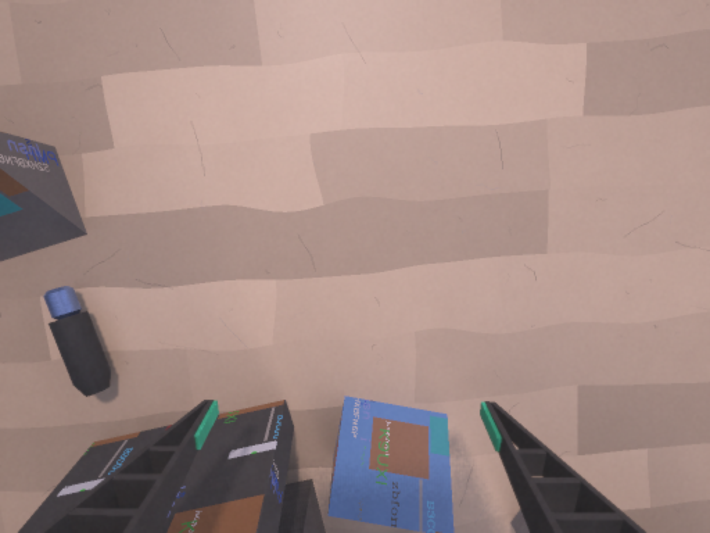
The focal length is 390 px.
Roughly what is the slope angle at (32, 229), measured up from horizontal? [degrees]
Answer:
Around 52 deg.
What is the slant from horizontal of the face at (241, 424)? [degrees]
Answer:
Around 79 deg.
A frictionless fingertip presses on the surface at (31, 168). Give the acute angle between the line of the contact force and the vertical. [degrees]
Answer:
Around 90 deg.
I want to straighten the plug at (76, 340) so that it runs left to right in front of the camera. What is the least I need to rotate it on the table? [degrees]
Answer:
Around 72 deg.
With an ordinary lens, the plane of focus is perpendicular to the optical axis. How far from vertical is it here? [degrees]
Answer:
Around 85 deg.
